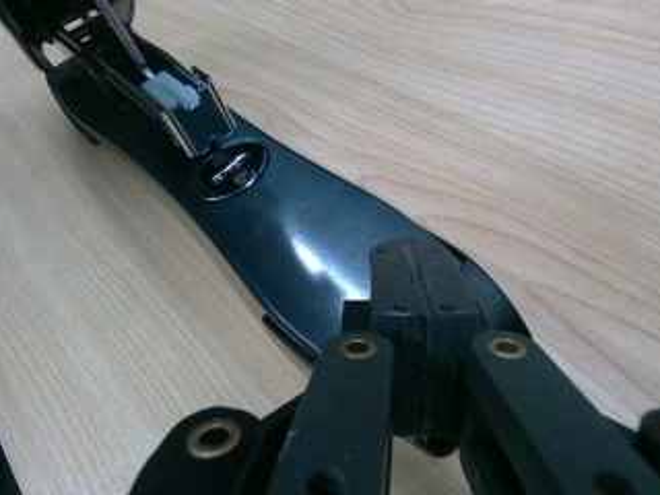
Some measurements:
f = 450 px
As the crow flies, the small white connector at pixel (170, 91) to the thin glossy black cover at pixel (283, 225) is 5.2 centimetres.
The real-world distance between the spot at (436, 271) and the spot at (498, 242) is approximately 6.1 centimetres.
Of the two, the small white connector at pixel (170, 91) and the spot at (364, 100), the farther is the spot at (364, 100).
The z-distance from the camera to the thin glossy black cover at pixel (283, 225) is 13.8 centimetres.
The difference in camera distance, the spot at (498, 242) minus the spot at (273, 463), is 7.5 centimetres.
